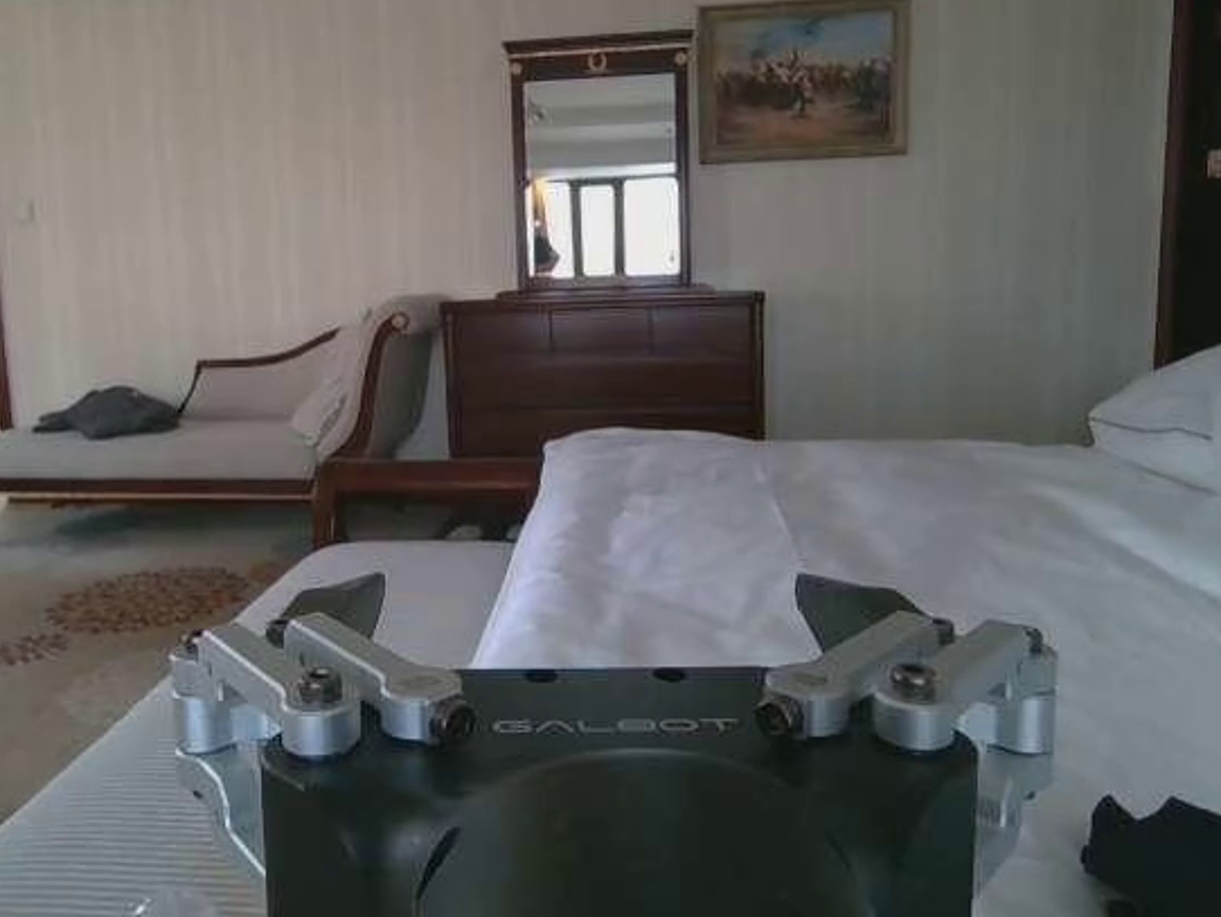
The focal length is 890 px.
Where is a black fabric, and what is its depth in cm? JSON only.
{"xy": [113, 411], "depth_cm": 327.1}
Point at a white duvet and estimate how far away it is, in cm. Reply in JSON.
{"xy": [663, 546], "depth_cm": 104.2}
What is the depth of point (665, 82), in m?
3.328
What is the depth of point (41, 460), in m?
3.065
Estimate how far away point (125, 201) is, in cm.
363.0
